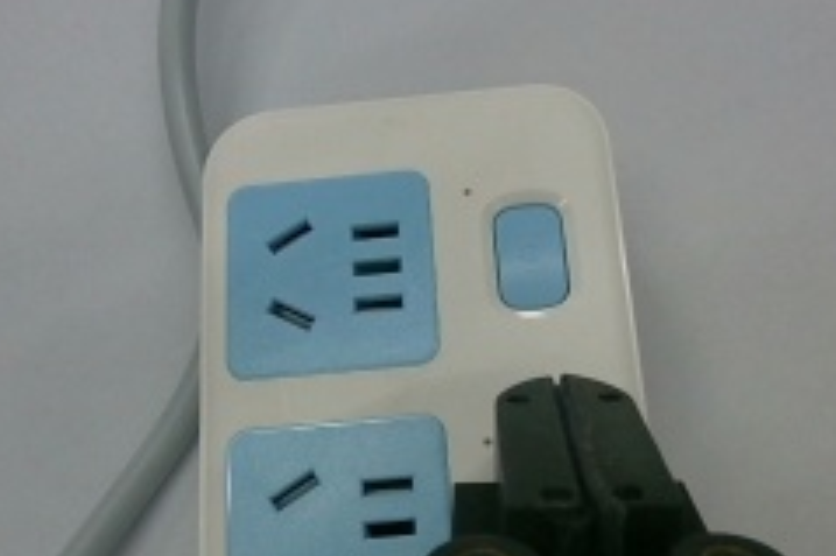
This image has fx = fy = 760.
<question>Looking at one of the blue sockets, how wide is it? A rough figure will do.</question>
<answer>I'd put it at 3 cm.</answer>
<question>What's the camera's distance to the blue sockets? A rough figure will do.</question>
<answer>Roughly 12 cm from the viewpoint.</answer>
